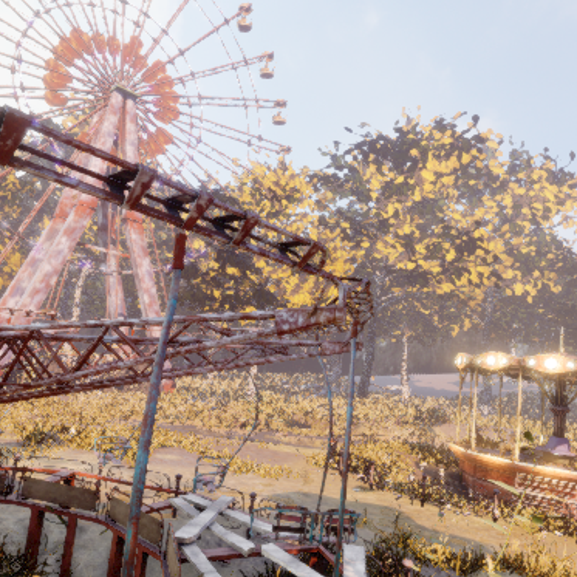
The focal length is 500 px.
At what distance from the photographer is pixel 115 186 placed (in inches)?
84.1

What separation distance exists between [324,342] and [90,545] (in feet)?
22.5

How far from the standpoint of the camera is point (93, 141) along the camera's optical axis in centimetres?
4611

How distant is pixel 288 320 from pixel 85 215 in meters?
40.7

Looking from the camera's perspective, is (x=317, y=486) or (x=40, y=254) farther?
(x=40, y=254)

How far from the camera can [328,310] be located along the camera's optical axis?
3.17 m

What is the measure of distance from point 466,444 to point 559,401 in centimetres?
427

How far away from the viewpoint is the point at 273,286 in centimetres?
4289

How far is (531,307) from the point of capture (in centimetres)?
6913

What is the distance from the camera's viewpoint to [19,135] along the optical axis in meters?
1.63

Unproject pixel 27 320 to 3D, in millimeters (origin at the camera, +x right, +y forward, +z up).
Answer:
(-19425, 35540, -2429)

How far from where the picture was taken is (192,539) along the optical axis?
702 cm

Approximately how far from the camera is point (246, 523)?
8416mm

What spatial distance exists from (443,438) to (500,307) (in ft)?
133

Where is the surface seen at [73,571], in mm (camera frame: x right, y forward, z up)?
(-3752, 8246, -4927)

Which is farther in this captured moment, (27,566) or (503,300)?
(503,300)

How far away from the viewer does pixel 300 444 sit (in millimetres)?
29085

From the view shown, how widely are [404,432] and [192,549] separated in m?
33.2

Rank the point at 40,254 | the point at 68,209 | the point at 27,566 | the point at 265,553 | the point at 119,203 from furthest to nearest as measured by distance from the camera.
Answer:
the point at 68,209, the point at 40,254, the point at 27,566, the point at 265,553, the point at 119,203

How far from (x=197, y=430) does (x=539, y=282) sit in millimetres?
54382

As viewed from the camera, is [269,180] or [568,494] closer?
[568,494]

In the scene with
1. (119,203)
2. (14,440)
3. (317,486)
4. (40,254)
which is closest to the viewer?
(119,203)

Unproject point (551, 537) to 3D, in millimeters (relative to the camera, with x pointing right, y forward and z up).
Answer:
(7043, 13541, -6729)
